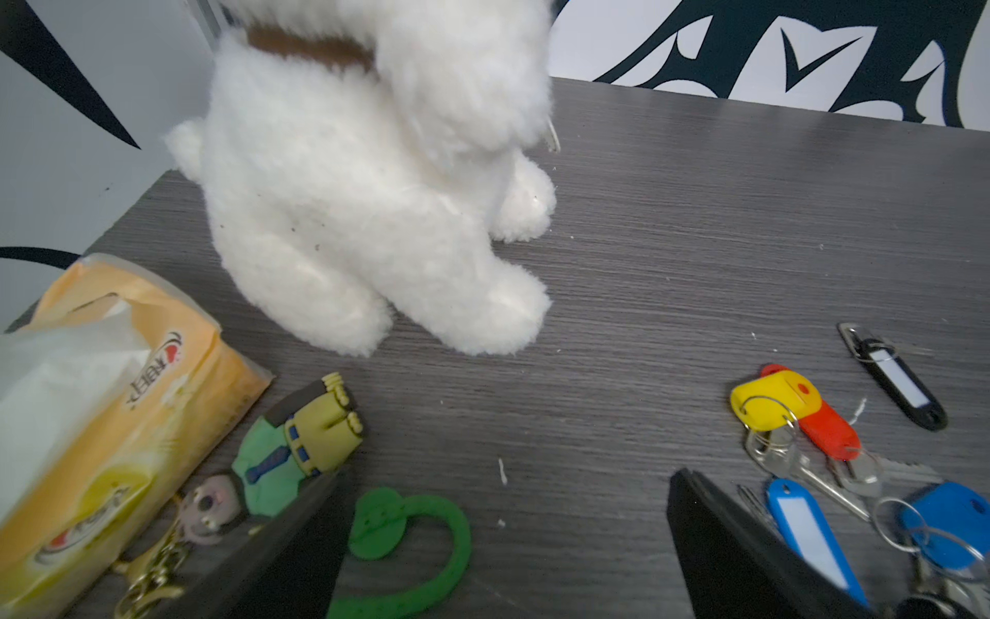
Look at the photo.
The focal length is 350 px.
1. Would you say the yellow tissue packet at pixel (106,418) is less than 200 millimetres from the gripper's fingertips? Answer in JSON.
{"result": true}
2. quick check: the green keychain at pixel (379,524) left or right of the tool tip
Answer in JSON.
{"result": "left"}
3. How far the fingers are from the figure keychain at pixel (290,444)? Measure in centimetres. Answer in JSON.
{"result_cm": 8.6}
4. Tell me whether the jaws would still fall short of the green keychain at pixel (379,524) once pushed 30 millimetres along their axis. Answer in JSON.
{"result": false}
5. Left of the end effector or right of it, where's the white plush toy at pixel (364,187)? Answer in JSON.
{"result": "left"}
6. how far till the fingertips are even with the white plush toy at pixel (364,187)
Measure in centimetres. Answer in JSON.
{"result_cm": 5.2}
